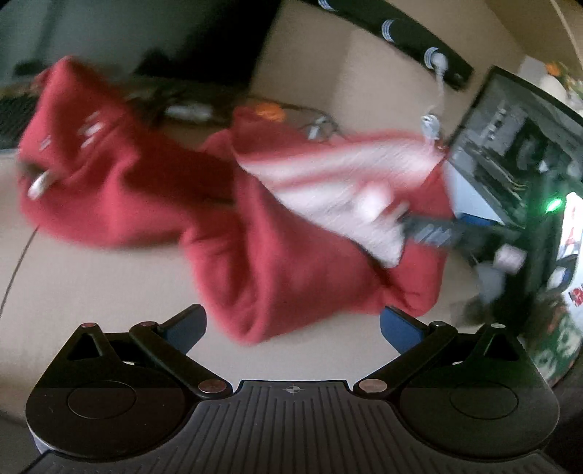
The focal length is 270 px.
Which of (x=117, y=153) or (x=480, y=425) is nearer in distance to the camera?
(x=480, y=425)

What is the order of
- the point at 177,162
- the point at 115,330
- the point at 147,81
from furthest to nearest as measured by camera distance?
1. the point at 147,81
2. the point at 177,162
3. the point at 115,330

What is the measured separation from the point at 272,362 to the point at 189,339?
12.1 centimetres

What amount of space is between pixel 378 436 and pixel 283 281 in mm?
175

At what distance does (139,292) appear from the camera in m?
0.208

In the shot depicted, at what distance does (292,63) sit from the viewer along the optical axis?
0.456 metres

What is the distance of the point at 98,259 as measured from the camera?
0.685 ft

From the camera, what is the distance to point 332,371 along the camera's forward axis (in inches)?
9.06

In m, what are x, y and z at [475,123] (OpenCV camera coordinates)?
(0.430, -0.286, 0.493)

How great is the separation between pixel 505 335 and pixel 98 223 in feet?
0.962

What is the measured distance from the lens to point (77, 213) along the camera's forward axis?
0.196 meters

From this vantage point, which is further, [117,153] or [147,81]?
[147,81]

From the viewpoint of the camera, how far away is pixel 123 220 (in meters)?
0.203

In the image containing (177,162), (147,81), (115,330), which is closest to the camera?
(115,330)

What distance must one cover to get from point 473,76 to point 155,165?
75.8cm

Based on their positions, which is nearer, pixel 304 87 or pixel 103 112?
pixel 103 112

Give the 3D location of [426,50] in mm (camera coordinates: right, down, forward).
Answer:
(292, -428, 433)

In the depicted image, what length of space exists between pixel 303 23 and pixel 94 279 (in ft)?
1.760

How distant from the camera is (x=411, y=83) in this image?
1.700 feet

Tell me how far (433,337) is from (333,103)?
567 millimetres

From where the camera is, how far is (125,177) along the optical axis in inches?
8.00

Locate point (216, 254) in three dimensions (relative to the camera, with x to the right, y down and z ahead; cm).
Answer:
(-7.1, 0.9, 24.2)

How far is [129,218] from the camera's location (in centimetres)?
20.5
